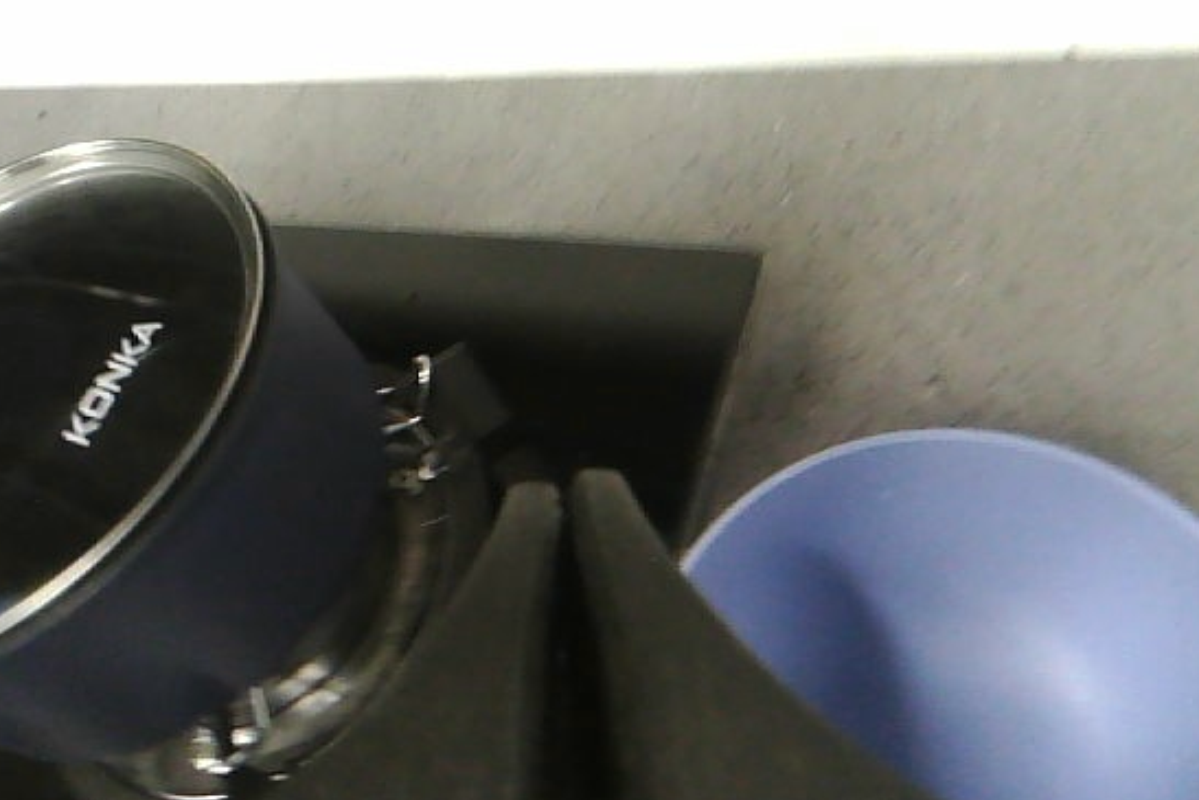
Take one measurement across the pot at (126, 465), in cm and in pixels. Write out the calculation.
Actual span ≈ 18.2 cm
Edge pixels: (122, 141), (122, 752)
Apparent span = 752 − 141 = 611 px
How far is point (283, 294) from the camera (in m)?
0.296
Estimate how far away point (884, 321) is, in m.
0.393
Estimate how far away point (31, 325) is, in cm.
28.5
